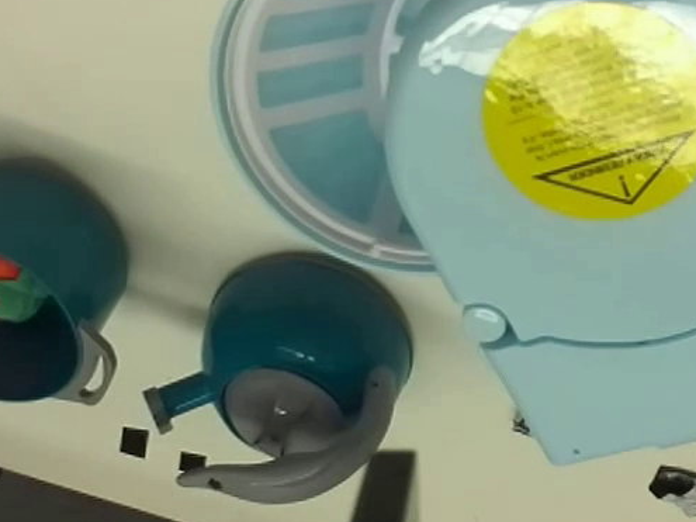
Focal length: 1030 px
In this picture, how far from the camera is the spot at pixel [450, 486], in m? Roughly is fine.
About 0.68 metres from the camera.
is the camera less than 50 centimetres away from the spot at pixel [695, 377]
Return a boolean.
True
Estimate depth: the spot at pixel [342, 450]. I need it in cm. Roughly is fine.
Maybe 55 centimetres.
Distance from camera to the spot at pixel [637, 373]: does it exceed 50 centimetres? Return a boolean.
False
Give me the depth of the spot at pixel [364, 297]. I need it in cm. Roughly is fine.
About 59 centimetres from the camera.
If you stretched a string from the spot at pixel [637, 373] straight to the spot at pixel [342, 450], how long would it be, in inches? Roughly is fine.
It's about 10 inches.
